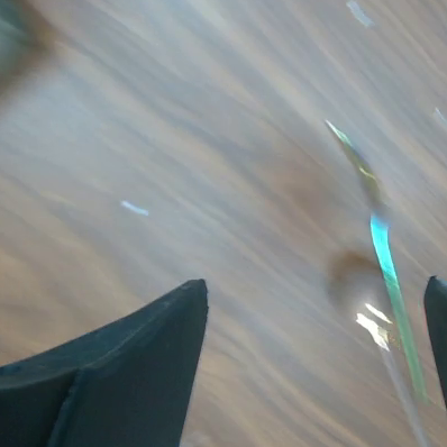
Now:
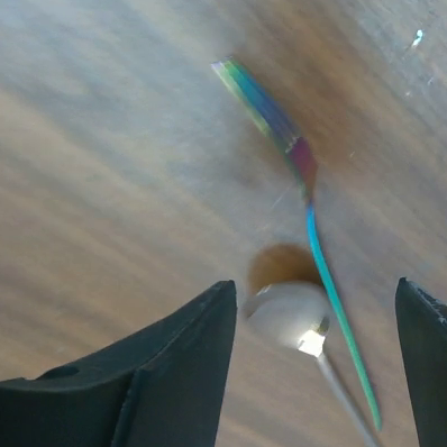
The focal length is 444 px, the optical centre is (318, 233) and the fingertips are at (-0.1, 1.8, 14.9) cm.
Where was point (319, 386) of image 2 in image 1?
[378, 366]
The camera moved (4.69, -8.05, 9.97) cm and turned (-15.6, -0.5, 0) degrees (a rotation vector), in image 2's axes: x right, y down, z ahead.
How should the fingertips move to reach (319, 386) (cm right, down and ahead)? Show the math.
Same point in image 1: (378, 366)
Lens distortion: small
With the camera's turn undone = (378, 366) rotated by (15.6, 0.5, 0) degrees = (379, 241)
Shift in y = 241 - 386 = -145 px
Pixels from centre = 241 - 233 = 8 px
Depth = (focal length * move down - pixels from centre * move ahead) / shift = (444 * (-8.05) - 8 * 9.97) / (-145) = (-3574.2 - 79.76) / (-145) = -3653.96 / (-145) = 25.2 cm
Right of the camera = (x - centre x) * depth / focal length = (319 - 318) * 25.2 / 444 = 0.1 cm
Down from the camera = (y - centre y) * depth / focal length = (386 - 233) * 25.2 / 444 = 8.7 cm
From the fingertips = (right, down, depth) - fingertips = (0.1, 8.7, 25.2) - (-0.1, 1.8, 14.9) = (0.2, 6.9, 10.3) cm
Between the fingers? no
